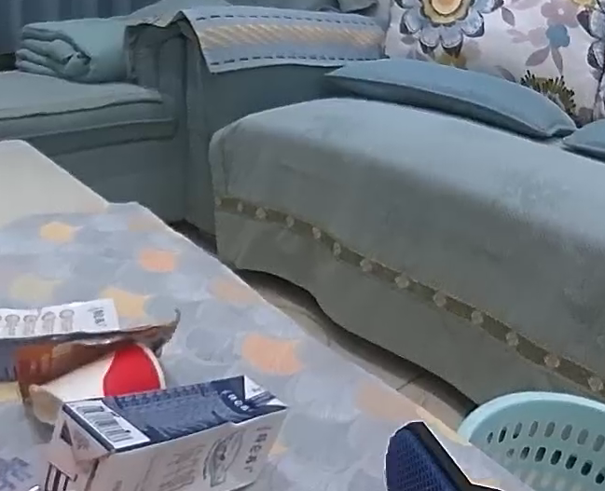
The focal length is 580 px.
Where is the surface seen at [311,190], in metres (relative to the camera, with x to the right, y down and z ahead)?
(0.021, -0.112, 1.177)

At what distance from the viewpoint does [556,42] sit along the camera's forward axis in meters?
1.278

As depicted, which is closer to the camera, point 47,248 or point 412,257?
point 47,248

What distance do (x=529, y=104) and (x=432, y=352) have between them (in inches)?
24.18

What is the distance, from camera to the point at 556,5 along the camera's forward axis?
1273mm

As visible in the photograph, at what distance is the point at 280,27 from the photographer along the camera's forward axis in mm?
1433

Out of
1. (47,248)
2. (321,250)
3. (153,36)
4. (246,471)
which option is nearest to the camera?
(246,471)

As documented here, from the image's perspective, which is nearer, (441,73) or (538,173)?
(538,173)

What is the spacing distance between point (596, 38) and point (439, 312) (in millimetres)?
836

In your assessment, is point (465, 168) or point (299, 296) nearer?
point (465, 168)

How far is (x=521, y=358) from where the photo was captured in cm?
88.9

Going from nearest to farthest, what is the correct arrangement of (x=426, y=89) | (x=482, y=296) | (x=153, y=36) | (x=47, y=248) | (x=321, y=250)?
(x=47, y=248) < (x=482, y=296) < (x=321, y=250) < (x=426, y=89) < (x=153, y=36)

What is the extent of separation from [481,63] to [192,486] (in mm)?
1386

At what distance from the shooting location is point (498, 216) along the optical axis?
0.883 metres

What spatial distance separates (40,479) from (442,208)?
0.827m

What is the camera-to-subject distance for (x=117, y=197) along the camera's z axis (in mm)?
1451

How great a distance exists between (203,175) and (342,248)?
503 mm

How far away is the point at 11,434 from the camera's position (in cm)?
31.7

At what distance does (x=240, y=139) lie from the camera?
130.1 cm

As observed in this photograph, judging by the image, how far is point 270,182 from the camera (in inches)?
49.77

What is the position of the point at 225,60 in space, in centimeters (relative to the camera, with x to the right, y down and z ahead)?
(-16.9, -44.0, 130.8)

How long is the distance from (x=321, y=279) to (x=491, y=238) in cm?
42.3

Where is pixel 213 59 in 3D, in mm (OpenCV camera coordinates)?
(-193, -438, 1290)
